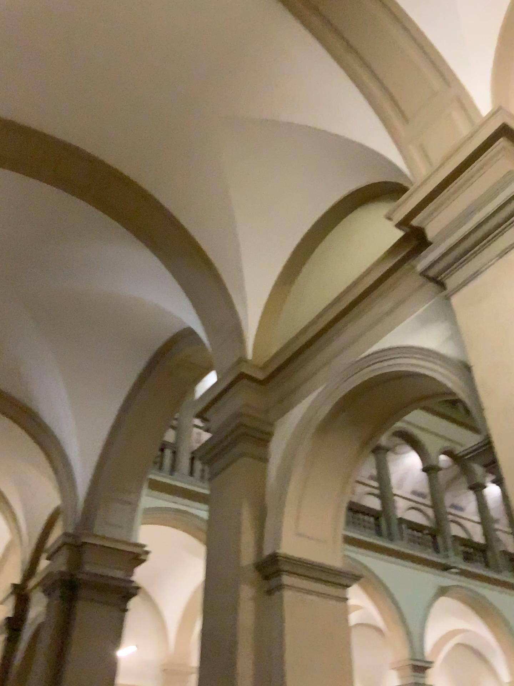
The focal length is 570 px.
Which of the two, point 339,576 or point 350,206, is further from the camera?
point 350,206

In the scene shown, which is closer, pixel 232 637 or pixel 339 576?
pixel 232 637

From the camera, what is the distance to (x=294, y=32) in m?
4.30

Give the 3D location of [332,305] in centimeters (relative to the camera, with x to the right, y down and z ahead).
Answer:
(54, -26, 420)

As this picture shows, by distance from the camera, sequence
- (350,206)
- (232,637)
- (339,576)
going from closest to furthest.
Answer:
(232,637) < (339,576) < (350,206)

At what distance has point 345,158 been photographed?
14.3ft

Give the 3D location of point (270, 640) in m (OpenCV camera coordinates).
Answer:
(0.08, 1.88, 3.62)

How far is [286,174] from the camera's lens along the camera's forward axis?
4973mm

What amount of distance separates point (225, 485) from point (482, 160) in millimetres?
2847

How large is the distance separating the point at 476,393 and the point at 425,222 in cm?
122

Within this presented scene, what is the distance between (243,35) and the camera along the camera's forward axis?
14.7ft

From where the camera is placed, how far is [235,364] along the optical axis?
4.92 meters

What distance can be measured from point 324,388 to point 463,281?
55.1 inches

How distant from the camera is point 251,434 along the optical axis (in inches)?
180

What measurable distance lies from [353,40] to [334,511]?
3.39 meters

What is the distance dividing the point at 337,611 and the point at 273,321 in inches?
89.8

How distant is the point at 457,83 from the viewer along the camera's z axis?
362 cm

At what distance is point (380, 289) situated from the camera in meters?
3.99

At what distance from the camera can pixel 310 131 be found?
4.47 metres

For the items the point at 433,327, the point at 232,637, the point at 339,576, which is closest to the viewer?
the point at 433,327

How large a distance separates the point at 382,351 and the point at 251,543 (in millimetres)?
1621

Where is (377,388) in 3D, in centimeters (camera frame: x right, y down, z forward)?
(82, 32, 393)
